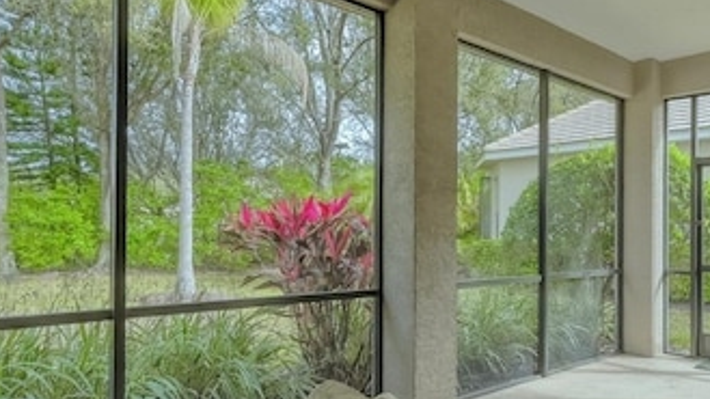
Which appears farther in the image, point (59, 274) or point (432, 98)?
point (432, 98)

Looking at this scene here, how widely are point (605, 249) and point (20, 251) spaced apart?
5043 mm

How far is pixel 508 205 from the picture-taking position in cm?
479

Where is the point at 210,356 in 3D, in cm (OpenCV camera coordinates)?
(-77, 86, 324)

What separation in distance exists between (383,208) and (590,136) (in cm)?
287

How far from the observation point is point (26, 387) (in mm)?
2691

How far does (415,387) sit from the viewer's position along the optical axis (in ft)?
11.6

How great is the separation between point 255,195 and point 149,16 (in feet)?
3.57

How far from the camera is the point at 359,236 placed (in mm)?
3764

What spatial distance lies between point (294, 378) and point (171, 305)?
921 millimetres

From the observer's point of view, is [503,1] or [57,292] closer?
[57,292]

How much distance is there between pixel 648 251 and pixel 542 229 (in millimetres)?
1503

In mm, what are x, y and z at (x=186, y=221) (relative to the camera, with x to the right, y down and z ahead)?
(-877, 116, 3172)

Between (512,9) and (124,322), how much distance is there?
140 inches

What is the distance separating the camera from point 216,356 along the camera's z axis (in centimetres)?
325

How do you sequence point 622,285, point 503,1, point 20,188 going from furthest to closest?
point 622,285
point 503,1
point 20,188

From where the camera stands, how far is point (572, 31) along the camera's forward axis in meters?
5.05

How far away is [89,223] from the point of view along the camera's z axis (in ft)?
9.26

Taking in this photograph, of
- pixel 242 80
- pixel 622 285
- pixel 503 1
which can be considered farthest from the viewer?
pixel 622 285

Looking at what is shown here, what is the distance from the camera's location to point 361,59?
3.81 metres

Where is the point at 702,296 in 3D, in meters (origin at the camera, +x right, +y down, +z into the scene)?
(3.51, 0.98, 5.60)

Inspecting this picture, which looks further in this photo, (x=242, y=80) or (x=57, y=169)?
(x=242, y=80)

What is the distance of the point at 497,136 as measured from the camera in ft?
15.5
